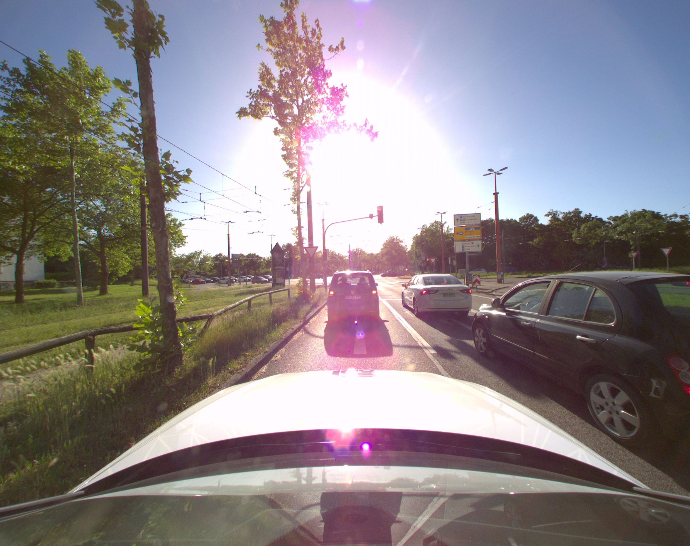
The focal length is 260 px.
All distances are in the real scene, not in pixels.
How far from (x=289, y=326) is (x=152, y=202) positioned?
3986mm

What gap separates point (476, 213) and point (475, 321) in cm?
1964

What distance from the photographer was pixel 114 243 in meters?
31.6

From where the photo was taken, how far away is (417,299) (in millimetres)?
8734

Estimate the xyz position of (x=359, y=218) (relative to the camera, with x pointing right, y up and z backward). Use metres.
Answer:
(0.64, 3.56, -17.63)

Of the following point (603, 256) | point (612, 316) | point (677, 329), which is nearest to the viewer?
point (677, 329)

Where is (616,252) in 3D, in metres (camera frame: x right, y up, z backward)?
(57.29, 3.94, -55.40)

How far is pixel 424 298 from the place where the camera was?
327 inches

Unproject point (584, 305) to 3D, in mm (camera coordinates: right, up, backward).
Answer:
(2927, -419, -3220)

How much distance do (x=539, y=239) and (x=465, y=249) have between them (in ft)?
215

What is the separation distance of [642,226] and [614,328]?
42.6 m

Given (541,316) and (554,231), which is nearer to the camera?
(541,316)

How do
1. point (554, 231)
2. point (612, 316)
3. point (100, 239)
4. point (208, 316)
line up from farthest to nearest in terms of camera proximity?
1. point (554, 231)
2. point (100, 239)
3. point (208, 316)
4. point (612, 316)

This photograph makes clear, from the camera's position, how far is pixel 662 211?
50013 mm

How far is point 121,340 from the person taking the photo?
5868 millimetres

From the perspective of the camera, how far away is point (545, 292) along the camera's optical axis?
3.32 meters

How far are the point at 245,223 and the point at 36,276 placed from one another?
136 feet

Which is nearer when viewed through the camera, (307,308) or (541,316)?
(541,316)

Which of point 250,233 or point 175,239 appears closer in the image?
point 250,233

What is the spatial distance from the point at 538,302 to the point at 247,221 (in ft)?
75.5

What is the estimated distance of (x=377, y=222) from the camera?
16992 millimetres

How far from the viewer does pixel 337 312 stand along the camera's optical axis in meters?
8.08

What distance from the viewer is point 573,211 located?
6293 centimetres
